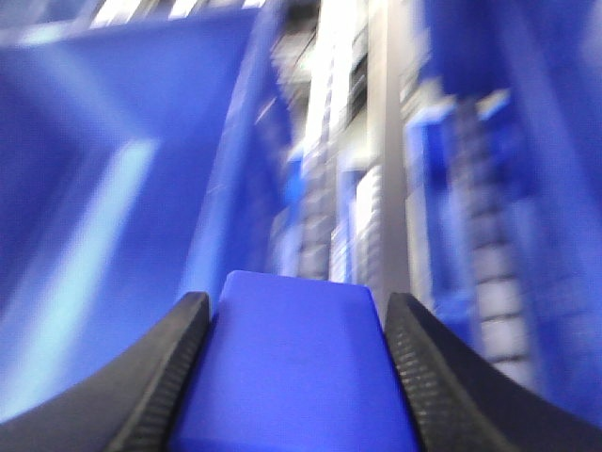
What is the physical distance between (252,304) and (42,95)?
55.9 cm

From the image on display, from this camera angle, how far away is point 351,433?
65 millimetres

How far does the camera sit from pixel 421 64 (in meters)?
0.562

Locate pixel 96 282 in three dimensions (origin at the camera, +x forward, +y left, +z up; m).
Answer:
(0.489, 0.214, -0.074)

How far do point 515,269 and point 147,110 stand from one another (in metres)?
0.457

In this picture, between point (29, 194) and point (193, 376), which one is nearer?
point (193, 376)

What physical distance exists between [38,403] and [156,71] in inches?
14.09

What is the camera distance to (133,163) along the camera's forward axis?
0.593m

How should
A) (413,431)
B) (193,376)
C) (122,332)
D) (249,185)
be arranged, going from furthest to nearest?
1. (122,332)
2. (249,185)
3. (193,376)
4. (413,431)

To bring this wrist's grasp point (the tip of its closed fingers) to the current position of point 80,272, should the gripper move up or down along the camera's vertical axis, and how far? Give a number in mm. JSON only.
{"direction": "down", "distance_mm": 35}

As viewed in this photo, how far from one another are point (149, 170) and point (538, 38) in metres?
0.445

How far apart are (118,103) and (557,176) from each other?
1.635ft

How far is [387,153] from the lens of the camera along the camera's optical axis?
50.5 centimetres

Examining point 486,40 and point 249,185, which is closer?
point 249,185

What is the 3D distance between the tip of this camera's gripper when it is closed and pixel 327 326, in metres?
0.018

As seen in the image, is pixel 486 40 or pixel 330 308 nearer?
pixel 330 308

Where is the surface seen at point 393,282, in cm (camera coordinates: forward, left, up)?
(40.2, -8.0, -6.2)

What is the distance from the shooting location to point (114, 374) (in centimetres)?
7.7

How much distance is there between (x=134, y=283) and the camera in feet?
1.570

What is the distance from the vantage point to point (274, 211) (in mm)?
420

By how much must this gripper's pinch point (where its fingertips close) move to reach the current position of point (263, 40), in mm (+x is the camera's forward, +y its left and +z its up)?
(269, 31, 172)

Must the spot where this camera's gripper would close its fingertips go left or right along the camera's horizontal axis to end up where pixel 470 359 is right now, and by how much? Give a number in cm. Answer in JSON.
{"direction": "right", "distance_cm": 3.0}

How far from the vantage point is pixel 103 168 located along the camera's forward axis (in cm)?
59.8

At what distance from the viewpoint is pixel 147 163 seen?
0.587m

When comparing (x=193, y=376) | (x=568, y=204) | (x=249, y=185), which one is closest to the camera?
(x=193, y=376)

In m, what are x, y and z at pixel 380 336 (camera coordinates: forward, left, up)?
(0.107, -0.018, -0.029)

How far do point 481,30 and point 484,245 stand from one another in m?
0.220
